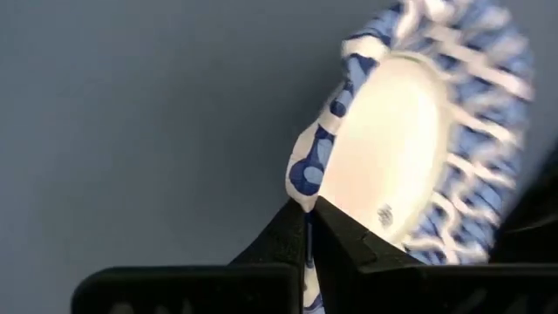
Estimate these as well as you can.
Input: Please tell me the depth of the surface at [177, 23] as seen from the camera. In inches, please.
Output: Around 4.5 inches.
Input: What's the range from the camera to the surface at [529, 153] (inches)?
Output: Around 8.9 inches.
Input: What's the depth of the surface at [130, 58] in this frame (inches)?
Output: Around 4.4 inches.
